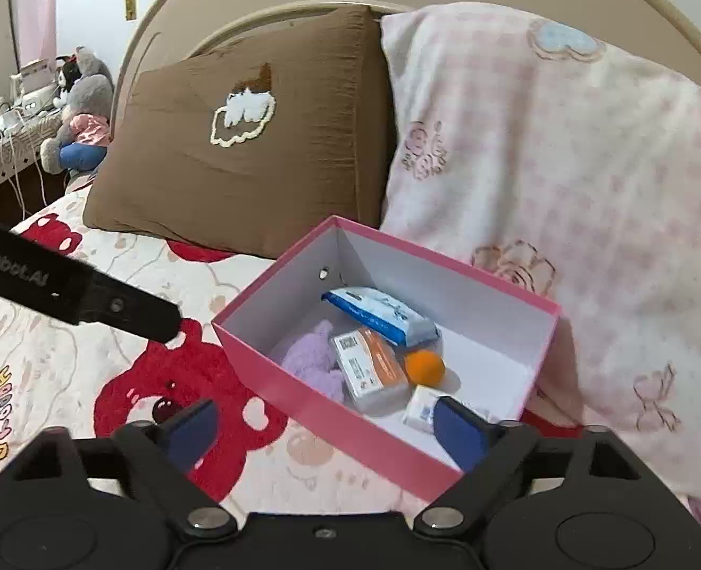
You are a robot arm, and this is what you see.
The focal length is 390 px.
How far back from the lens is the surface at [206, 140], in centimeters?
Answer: The depth is 57.3 cm.
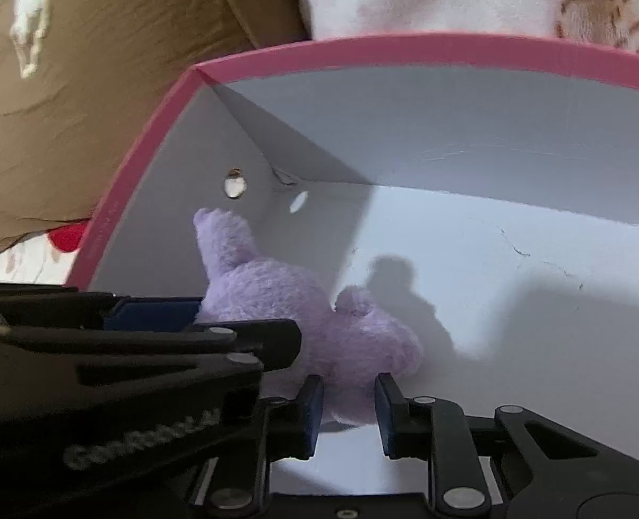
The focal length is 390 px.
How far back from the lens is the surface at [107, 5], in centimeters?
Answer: The depth is 18.7 cm.
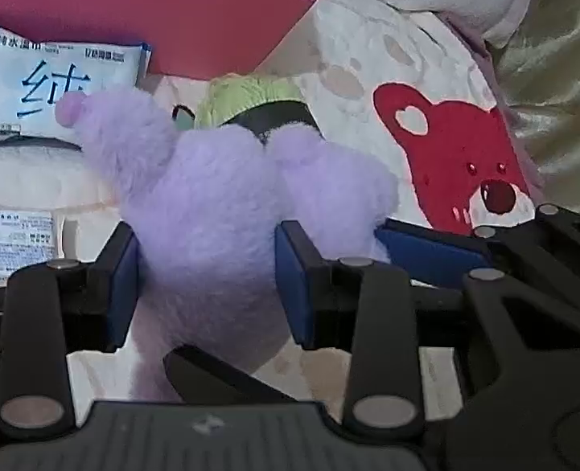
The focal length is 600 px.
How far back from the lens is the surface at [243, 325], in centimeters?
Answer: The depth is 15.2 cm.
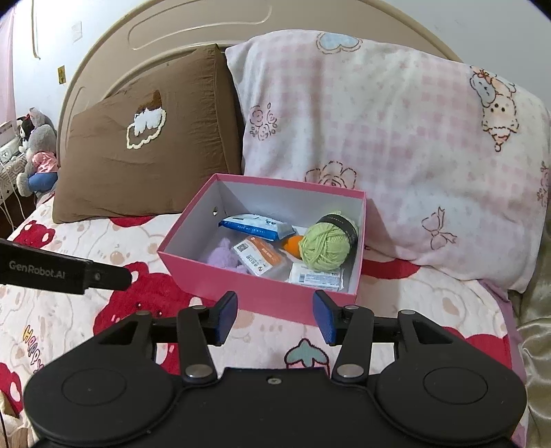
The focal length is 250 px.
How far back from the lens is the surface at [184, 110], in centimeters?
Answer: The depth is 44.9 cm.
